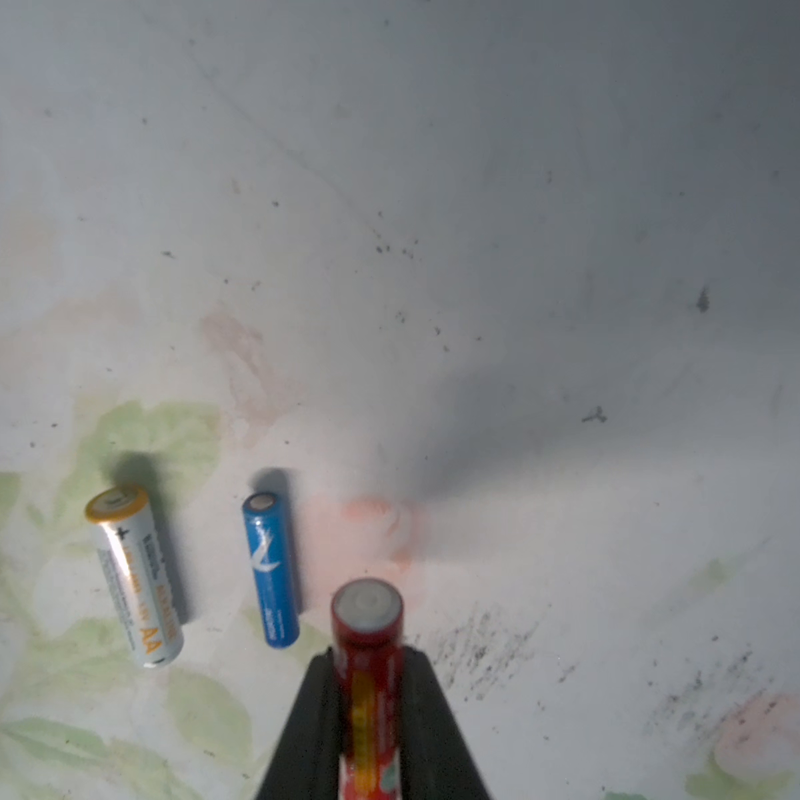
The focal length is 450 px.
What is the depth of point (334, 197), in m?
0.093
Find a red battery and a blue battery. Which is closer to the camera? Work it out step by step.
Red battery: pixel (367, 609), depth ≈ 8.3 cm
Blue battery: pixel (265, 509), depth ≈ 11.2 cm
Comparison: 8.3 < 11.2
Answer: red battery
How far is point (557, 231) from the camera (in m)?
0.096
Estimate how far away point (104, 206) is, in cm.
9.3
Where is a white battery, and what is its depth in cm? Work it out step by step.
Pixel: (132, 559)
Edges: (111, 489), (165, 664)
Size in the image = √((165 - 111)² + (664 - 489)²) = 183 px
Real size ≈ 5.0 cm
Distance = focal length × real size / size in the image = 450 × 5.0 / 183 = 12.3 cm
